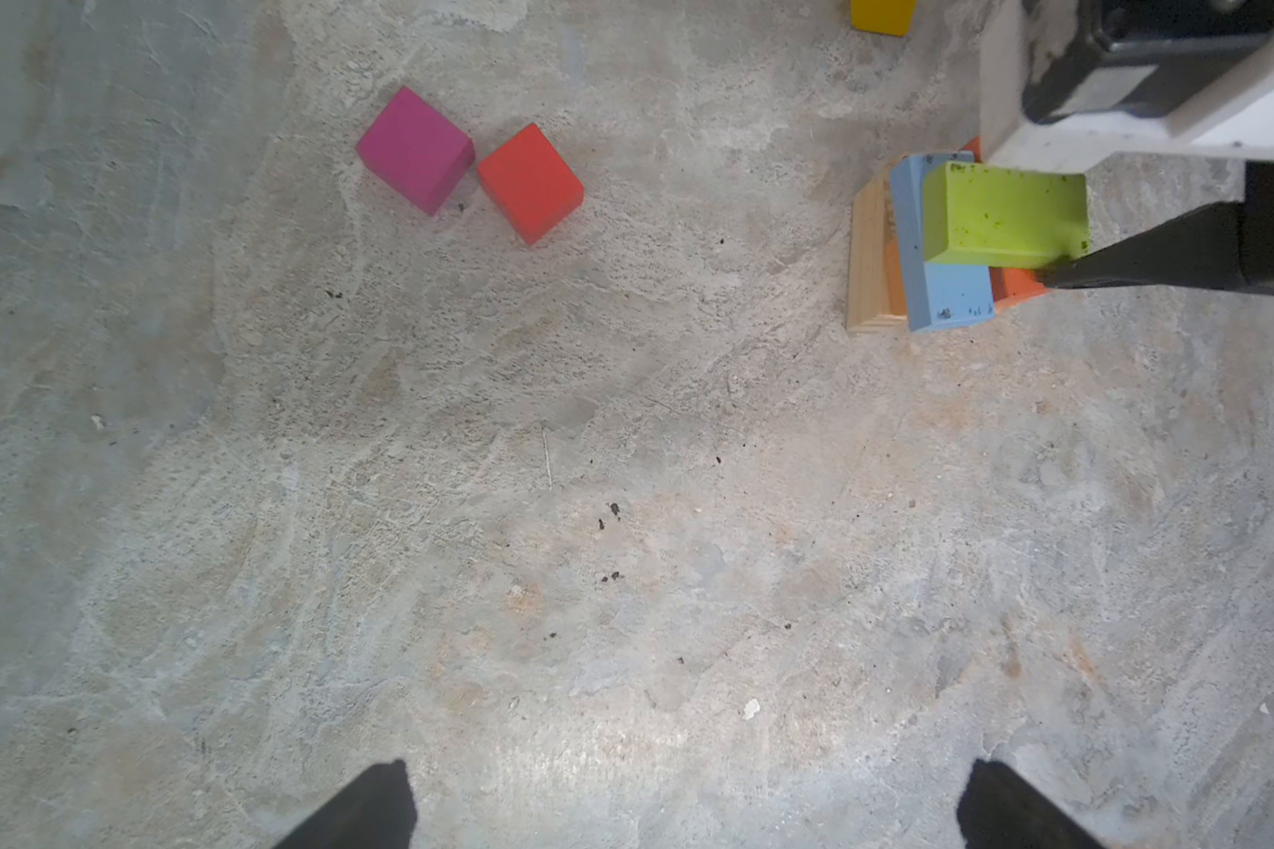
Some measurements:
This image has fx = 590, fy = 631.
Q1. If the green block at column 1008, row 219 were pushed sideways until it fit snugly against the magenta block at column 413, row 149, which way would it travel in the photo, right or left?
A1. left

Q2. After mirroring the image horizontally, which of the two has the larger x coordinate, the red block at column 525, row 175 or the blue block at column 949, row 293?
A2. the red block

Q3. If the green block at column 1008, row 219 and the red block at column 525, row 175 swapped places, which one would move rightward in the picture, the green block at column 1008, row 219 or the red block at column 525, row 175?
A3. the red block

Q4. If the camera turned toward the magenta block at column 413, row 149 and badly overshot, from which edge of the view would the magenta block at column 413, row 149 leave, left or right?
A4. right

